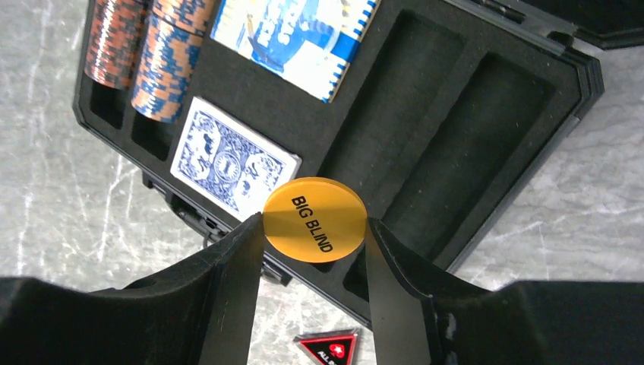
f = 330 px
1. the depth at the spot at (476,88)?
About 19.6 centimetres
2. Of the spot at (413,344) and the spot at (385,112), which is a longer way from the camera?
The spot at (385,112)
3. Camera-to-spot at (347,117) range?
About 20.7 centimetres
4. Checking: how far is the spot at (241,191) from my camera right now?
About 23.6 centimetres
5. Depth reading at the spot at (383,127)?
About 21.8 centimetres
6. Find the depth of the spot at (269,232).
About 15.1 centimetres
